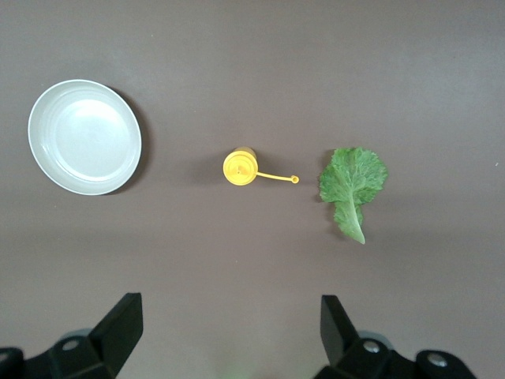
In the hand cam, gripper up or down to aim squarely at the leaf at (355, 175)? up
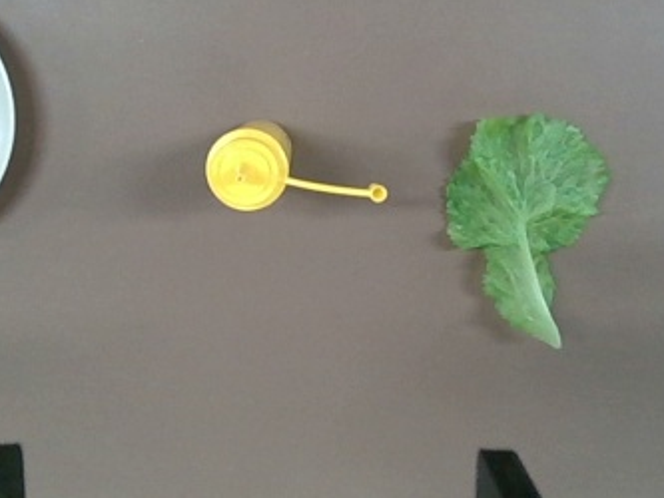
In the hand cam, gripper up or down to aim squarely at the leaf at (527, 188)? up
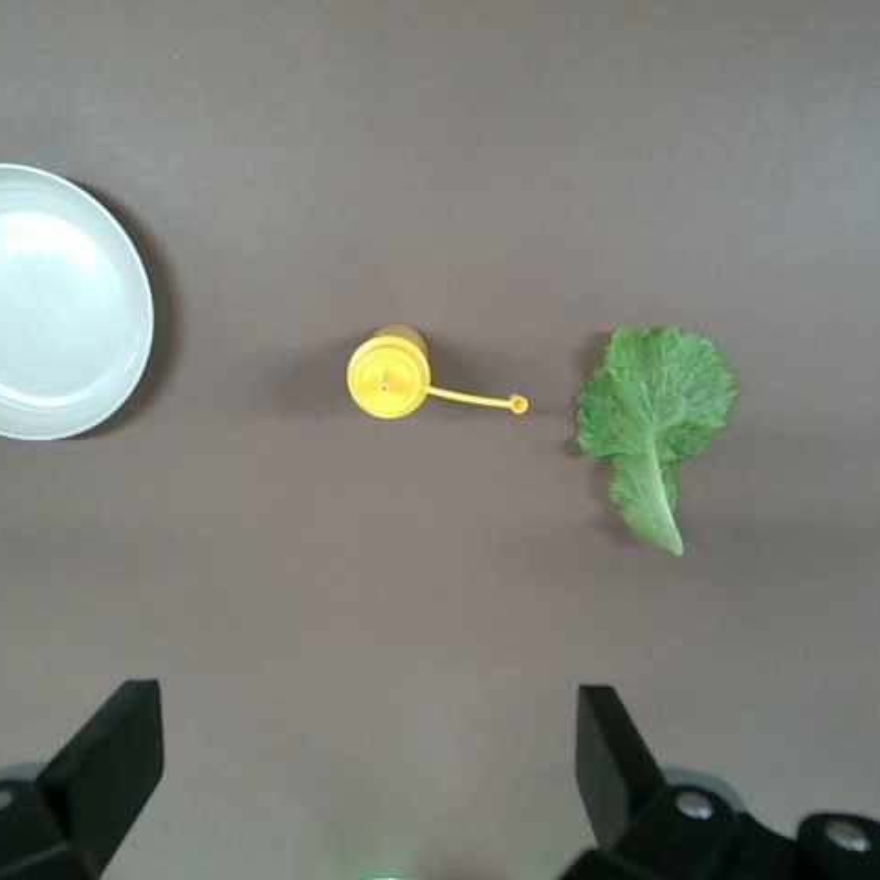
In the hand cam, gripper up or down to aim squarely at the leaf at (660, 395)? up
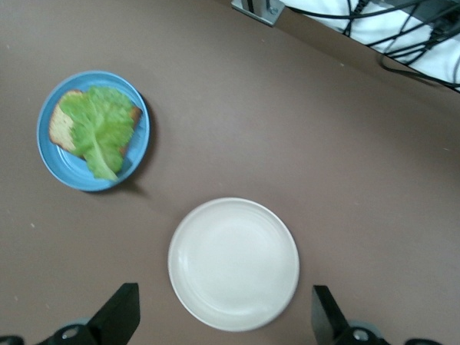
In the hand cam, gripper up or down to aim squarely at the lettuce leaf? up
